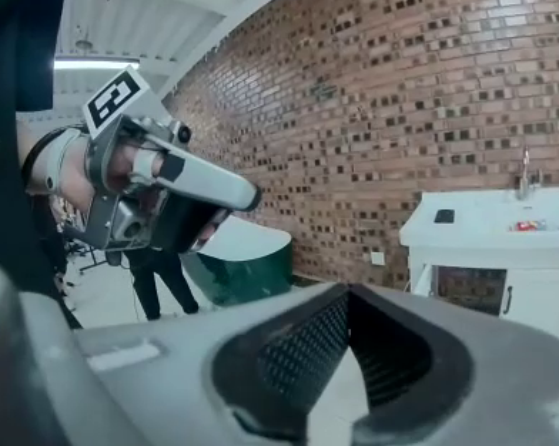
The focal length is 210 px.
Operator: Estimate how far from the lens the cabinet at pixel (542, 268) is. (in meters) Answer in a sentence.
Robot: The z-distance from the camera to the cabinet at pixel (542, 268) is 0.354 meters.
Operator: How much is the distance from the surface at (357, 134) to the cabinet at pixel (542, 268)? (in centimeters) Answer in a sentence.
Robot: The estimated distance from the cabinet at pixel (542, 268) to the surface at (357, 134) is 111.1 centimeters.
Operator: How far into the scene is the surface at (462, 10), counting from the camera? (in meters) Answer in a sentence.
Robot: The surface at (462, 10) sits 0.456 meters from the camera.
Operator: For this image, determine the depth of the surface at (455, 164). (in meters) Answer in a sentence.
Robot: Relative to the camera, the surface at (455, 164) sits at a depth of 0.788 meters.
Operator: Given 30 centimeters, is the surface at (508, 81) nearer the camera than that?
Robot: nope
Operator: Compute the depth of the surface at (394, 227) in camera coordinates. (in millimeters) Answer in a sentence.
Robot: The surface at (394, 227) sits 1160 millimeters from the camera.
